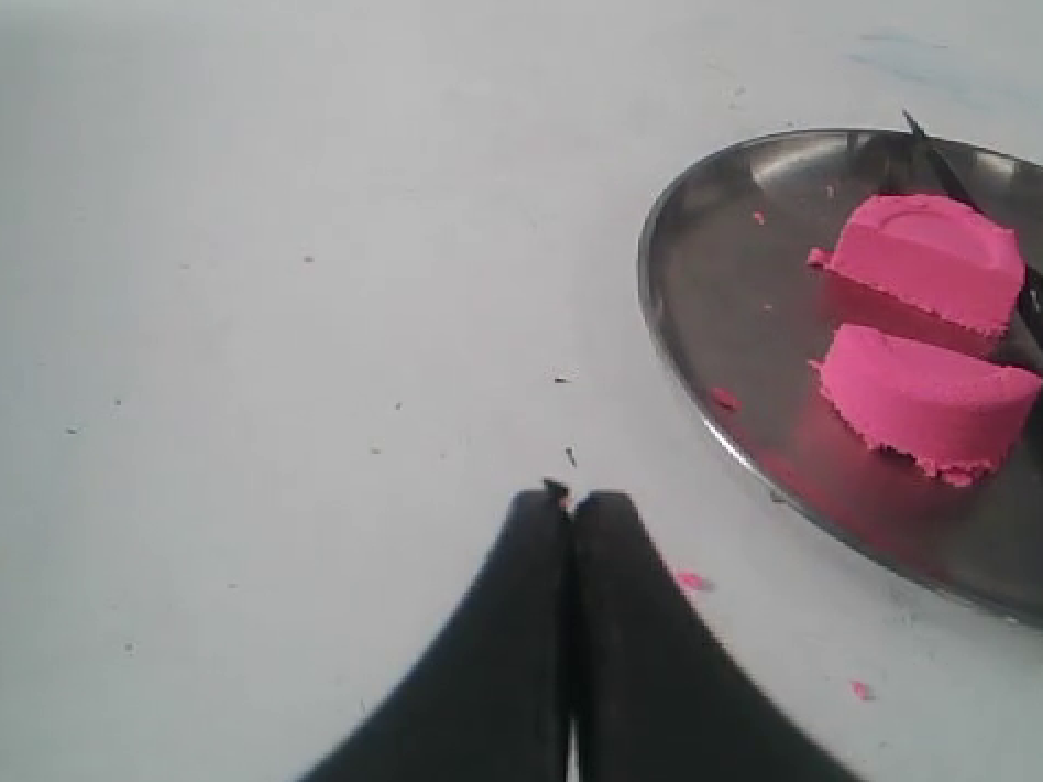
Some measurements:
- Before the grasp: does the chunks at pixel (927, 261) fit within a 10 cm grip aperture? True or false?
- true
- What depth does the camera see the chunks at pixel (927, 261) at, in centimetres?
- 41 cm
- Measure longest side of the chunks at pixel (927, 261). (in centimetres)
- 7 cm
